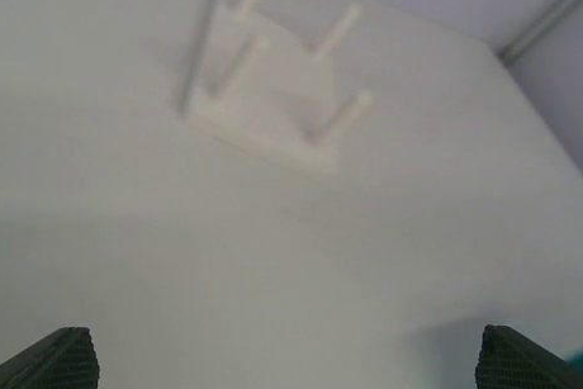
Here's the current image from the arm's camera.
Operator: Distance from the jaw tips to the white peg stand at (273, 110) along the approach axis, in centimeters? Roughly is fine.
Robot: 28
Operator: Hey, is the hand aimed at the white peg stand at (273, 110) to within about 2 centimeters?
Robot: No
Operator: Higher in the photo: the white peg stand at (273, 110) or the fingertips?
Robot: The white peg stand at (273, 110)
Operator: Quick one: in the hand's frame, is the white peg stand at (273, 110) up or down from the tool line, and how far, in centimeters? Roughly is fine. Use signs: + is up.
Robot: -4
